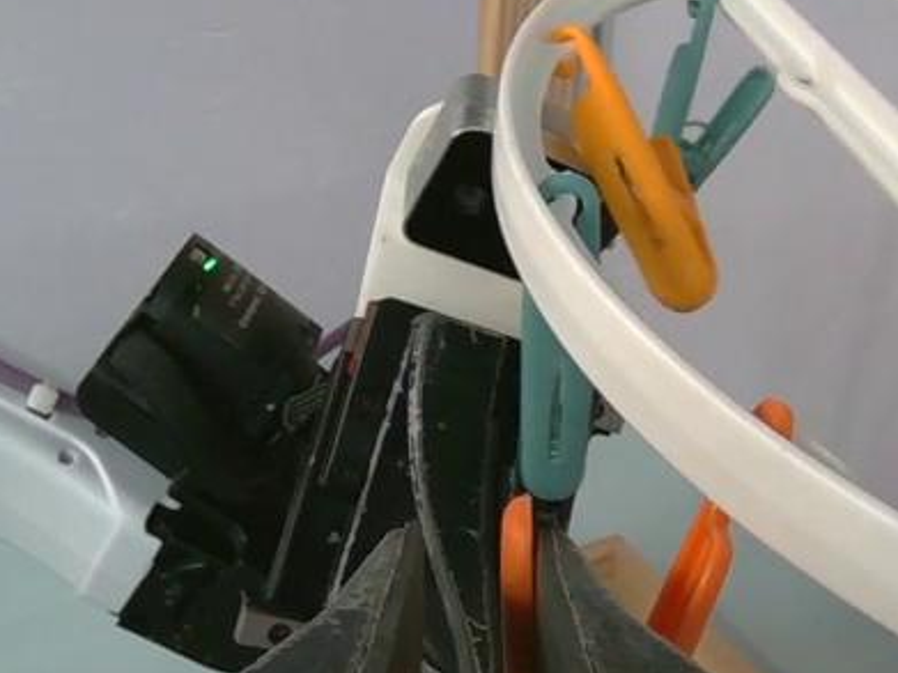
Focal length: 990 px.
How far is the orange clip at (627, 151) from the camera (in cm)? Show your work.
Physical span ≈ 7.8 cm
Edge pixels: (563, 31), (708, 300)
Apparent span = √((708 − 563)² + (300 − 31)²) = 306 px
Distance = focal length × physical span / apparent span = 990 × 7.8 / 306 = 25.2 cm
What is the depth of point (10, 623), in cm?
71.3
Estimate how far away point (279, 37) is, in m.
0.773
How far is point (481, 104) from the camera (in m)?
0.239
